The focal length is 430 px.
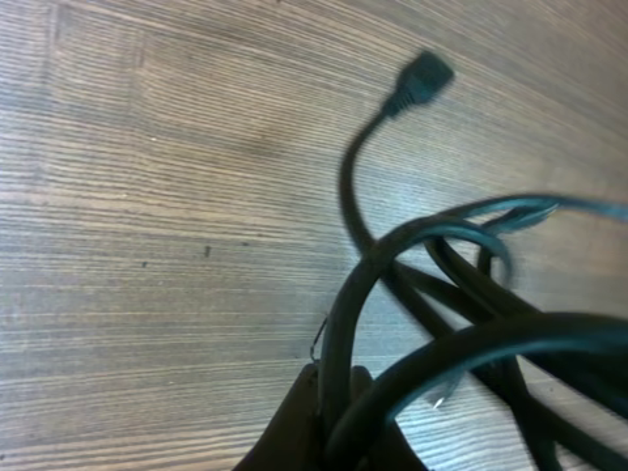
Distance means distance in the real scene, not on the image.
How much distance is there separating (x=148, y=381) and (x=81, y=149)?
0.438 ft

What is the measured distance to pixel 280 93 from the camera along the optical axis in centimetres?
25.4

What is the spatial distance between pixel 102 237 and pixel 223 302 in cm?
7.7

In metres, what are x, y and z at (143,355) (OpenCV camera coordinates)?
(-0.097, 0.069, 0.248)

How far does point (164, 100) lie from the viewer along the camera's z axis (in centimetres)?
22.7

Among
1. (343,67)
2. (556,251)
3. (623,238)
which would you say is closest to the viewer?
(343,67)

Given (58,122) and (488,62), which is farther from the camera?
(488,62)

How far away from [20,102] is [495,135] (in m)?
0.31

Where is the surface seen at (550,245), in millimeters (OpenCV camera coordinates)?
(230, 10, 398)

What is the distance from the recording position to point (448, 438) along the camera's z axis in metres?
0.38

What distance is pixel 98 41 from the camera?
21.0 centimetres

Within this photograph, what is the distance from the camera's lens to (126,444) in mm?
253

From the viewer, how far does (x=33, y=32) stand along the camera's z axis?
199 millimetres

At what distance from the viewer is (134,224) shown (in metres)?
0.23

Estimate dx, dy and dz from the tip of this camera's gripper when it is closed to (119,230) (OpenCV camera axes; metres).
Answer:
(-0.107, -0.036, 0.135)

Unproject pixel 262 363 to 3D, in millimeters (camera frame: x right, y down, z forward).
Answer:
(-34, 84, 283)

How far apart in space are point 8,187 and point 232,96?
118mm

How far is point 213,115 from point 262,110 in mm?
29

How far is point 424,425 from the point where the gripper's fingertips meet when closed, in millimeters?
315

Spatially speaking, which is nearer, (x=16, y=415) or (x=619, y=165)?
(x=16, y=415)

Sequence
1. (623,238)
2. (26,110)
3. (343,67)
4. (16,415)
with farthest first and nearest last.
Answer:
(623,238) → (343,67) → (16,415) → (26,110)

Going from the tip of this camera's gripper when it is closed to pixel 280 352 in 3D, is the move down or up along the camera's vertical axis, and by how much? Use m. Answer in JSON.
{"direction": "down", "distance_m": 0.045}

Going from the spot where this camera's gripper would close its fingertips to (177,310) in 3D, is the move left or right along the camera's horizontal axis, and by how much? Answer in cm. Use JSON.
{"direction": "left", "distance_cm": 8.4}

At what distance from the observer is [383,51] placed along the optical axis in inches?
10.98

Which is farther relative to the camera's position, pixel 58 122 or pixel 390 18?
pixel 390 18

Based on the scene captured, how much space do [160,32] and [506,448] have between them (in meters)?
0.48

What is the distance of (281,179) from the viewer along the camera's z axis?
0.867 ft
